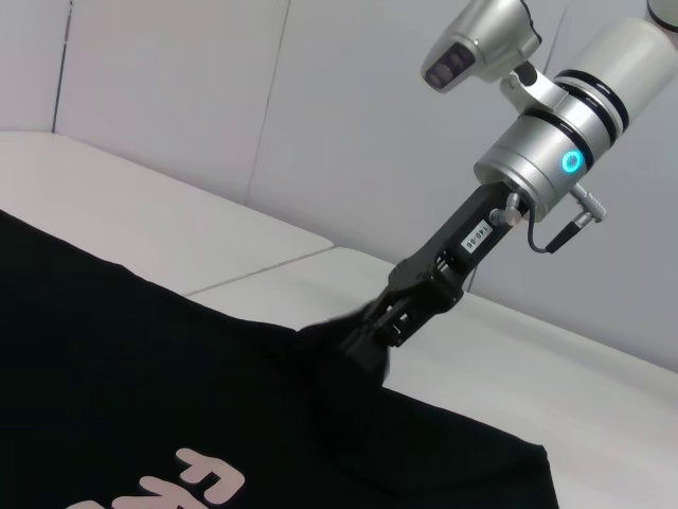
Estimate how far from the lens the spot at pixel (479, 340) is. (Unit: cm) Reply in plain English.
The distance between the lens and the spot at pixel (479, 340) is 69.6cm.
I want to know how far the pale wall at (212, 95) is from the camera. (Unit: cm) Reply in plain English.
Measured from the camera, the pale wall at (212, 95) is 93.9cm away.
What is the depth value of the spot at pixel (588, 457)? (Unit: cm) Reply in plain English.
Seen from the camera, the spot at pixel (588, 457) lies at a depth of 51.2cm.
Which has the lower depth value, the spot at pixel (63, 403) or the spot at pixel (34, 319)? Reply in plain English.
Of the spot at pixel (63, 403) and the spot at pixel (34, 319), the shallower in depth is the spot at pixel (63, 403).
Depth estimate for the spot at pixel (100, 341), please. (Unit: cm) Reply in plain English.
As far as I can tell, the spot at pixel (100, 341) is 47.6cm from the camera.
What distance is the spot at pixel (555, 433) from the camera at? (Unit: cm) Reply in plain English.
The spot at pixel (555, 433) is at a depth of 53.7cm.
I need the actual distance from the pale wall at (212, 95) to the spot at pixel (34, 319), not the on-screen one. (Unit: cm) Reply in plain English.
Taking depth into account, the pale wall at (212, 95) and the spot at pixel (34, 319) are 53.8cm apart.
